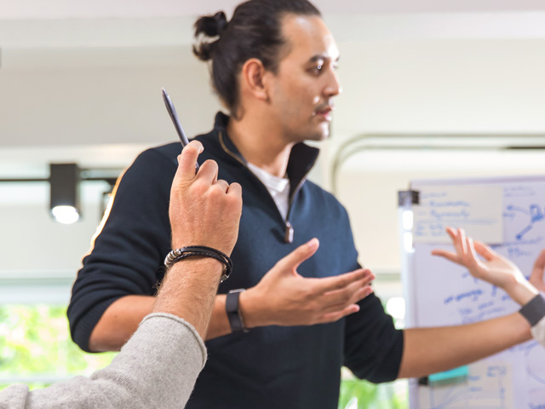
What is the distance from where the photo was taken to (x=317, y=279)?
162 centimetres

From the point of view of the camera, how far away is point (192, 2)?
2935 mm

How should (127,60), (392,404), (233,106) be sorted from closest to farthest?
(233,106) → (127,60) → (392,404)

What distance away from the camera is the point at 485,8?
9.29ft

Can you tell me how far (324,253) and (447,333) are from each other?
16.4 inches

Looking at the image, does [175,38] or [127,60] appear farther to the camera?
[127,60]

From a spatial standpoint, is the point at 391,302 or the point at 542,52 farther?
the point at 391,302

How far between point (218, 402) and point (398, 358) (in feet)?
1.91

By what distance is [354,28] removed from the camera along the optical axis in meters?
2.99

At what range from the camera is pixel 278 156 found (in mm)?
2127

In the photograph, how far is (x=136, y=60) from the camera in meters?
4.14

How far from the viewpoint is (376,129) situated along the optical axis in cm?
545

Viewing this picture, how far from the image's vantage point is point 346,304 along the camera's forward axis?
168cm

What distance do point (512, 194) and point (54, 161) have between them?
232 cm

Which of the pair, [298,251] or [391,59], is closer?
[298,251]

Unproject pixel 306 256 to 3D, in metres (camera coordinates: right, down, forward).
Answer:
(0.05, 0.08, 1.60)

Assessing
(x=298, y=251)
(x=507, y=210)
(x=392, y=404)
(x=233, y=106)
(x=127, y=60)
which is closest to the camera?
(x=298, y=251)

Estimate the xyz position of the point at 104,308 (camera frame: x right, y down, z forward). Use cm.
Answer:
(-29, 18, 172)

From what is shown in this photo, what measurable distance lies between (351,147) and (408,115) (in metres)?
0.55

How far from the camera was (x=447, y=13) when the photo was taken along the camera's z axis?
9.33ft

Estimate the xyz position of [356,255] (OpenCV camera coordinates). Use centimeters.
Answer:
(19, 11, 224)

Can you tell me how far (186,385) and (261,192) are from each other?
2.92 ft

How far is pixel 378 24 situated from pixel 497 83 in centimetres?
184
